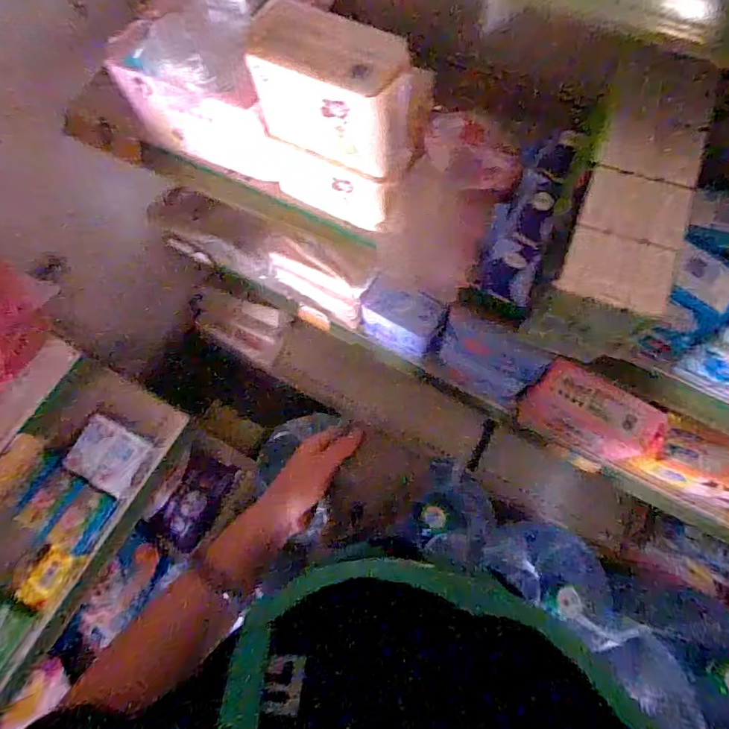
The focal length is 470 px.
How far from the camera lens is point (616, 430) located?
83.9cm

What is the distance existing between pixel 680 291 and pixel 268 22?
0.51 metres

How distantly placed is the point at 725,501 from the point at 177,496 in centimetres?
119.7

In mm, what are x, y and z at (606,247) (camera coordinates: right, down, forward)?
(169, -82, 327)

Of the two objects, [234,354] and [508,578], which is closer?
[508,578]

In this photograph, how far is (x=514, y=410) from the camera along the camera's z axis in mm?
969

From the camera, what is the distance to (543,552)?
0.97m

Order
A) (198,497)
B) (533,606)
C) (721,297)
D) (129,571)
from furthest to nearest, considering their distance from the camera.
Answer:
(198,497)
(129,571)
(533,606)
(721,297)

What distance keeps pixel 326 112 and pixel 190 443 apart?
1.02m

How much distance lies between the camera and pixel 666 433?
2.629 feet

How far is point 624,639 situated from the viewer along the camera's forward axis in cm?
90.0

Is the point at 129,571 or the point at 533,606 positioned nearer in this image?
the point at 533,606

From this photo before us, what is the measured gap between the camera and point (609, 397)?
0.82 m

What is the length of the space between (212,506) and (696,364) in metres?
1.15

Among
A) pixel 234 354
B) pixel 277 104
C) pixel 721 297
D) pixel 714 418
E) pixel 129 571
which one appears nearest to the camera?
pixel 721 297

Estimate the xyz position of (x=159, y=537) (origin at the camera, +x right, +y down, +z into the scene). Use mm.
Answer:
(-520, 438, 1188)

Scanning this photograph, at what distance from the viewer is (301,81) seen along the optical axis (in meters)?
0.48

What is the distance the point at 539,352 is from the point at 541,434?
0.723 feet

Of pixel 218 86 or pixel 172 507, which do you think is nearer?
pixel 218 86

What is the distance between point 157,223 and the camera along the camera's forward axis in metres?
1.09

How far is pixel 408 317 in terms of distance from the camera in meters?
0.91

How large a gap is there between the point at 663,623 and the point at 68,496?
1.18m

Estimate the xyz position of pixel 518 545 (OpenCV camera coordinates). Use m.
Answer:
(0.321, 0.377, 0.974)
